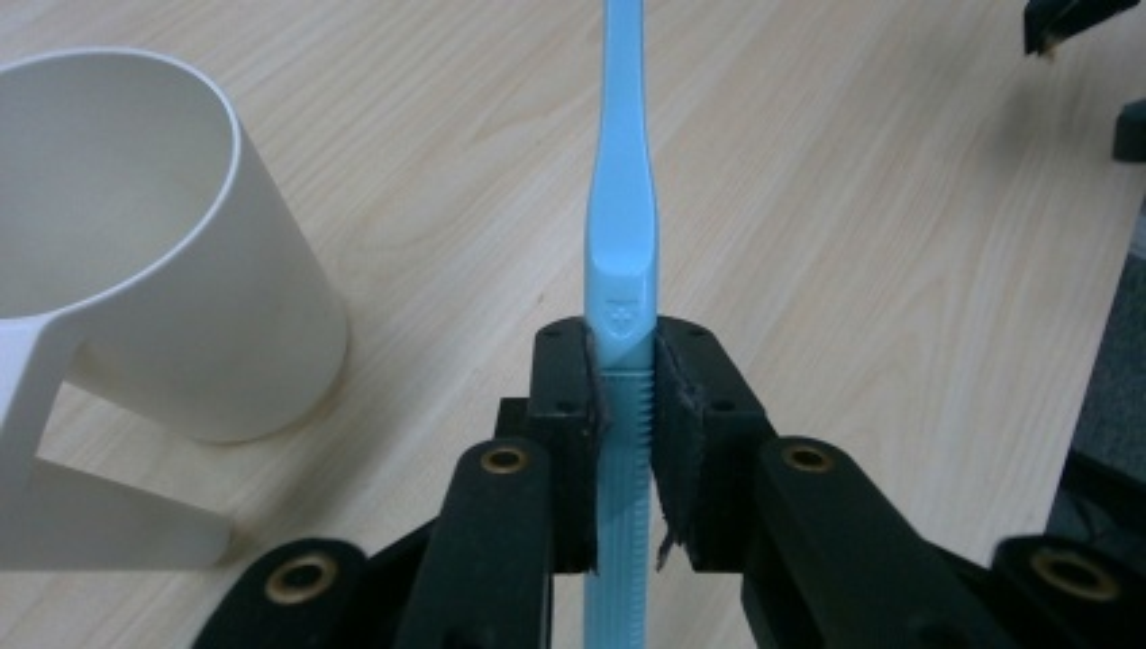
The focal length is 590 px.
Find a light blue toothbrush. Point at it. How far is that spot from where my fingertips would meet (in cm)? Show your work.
Where the fingertips would meet: pixel (623, 363), depth ≈ 11.4 cm
Light blue toothbrush: pixel (623, 244), depth ≈ 9.1 cm
Forward = object depth - fingertip depth = 9.1 - 11.4 = -2.3 cm
Right of the fingertips ≈ -0.2 cm
Down from the fingertips ≈ -2.0 cm
Straight-line distance = sqrt(forward^2 + right^2 + down^2) = sqrt((-2.3)^2 + (-0.2)^2 + (-2.0)^2) = 3.1 cm
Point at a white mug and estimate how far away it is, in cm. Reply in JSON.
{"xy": [150, 285], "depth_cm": 11.5}
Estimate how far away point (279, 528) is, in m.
0.186
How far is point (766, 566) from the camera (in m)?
0.070
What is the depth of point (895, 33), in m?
0.312
